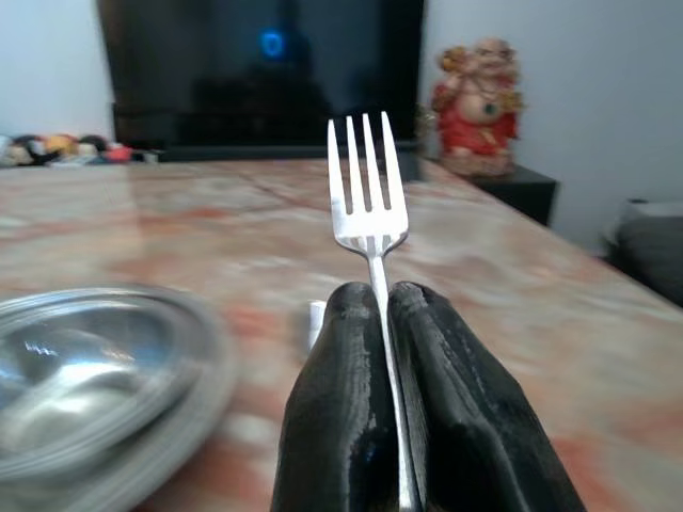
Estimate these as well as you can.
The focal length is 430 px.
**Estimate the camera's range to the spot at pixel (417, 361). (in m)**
0.072 meters

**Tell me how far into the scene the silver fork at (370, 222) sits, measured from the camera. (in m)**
0.134 meters

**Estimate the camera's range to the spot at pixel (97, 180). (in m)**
0.803 meters

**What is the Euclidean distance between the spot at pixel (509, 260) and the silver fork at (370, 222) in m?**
0.340 meters

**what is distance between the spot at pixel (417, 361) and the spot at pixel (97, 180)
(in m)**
0.880 meters

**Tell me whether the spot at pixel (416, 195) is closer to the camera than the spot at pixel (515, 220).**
no

